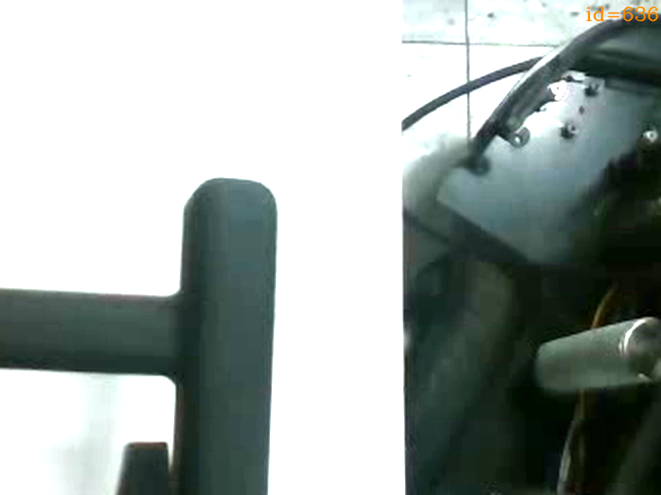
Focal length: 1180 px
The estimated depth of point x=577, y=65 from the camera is 745 mm.
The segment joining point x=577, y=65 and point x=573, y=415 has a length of 214 mm.
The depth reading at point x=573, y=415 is 702 mm.
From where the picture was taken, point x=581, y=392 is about 686 mm away.
